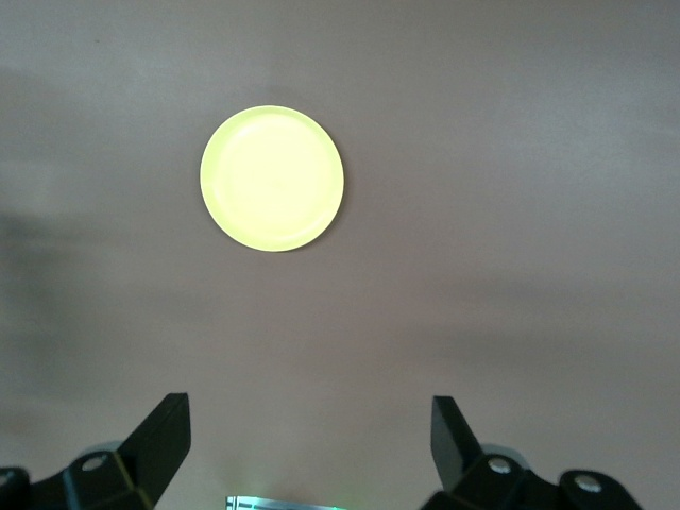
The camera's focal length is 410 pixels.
> The yellow plate at (271, 177) from the spot at (122, 276), distance? Reply in plain English.
Around 25.6 cm.
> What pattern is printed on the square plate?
The plate is round and plain.
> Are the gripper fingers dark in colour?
Yes, they are black.
> What's the distance to the yellow plate at (271, 177) from the camera position? Reply in plain English.
Around 53.8 cm.
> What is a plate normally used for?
It is normally used for holding or serving food.
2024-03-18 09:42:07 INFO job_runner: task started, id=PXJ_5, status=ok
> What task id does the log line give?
The task id in the log line is PXJ_5.
